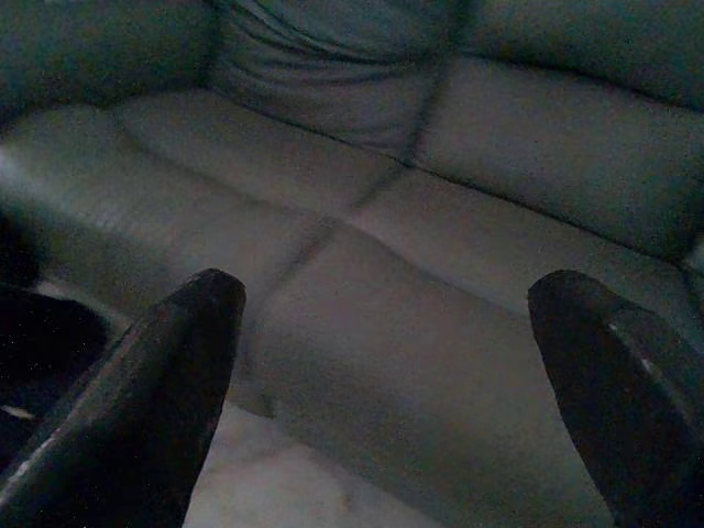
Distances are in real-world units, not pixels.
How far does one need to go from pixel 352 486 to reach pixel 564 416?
75.4cm

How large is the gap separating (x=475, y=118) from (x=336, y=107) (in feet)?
0.870

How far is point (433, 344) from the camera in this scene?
476 millimetres

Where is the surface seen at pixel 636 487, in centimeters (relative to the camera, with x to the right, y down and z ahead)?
(4.3, 3.5, 6.6)

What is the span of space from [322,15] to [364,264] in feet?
1.757

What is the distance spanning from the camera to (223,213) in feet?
1.942

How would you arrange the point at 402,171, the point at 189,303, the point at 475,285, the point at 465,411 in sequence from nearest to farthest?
the point at 189,303 < the point at 465,411 < the point at 475,285 < the point at 402,171

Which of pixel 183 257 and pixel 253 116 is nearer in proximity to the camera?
pixel 183 257

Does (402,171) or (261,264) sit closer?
(261,264)

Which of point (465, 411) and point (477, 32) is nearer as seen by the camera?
point (465, 411)

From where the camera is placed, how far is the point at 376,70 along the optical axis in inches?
33.20

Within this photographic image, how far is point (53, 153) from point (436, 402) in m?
0.623

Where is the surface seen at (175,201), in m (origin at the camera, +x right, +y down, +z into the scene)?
(-0.235, -0.075, 0.598)

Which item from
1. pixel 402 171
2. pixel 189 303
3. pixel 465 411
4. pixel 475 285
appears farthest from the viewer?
pixel 402 171

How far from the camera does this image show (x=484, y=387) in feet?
1.465

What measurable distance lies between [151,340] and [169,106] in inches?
34.51

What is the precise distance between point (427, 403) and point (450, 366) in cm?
4.5

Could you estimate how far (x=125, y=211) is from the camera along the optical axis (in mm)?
584

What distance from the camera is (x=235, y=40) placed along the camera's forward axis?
89.7 cm

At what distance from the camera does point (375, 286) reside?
529 mm

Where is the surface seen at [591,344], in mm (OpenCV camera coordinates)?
(42, 15, 76)

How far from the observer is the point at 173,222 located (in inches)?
22.56

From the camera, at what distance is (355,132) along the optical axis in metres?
0.865
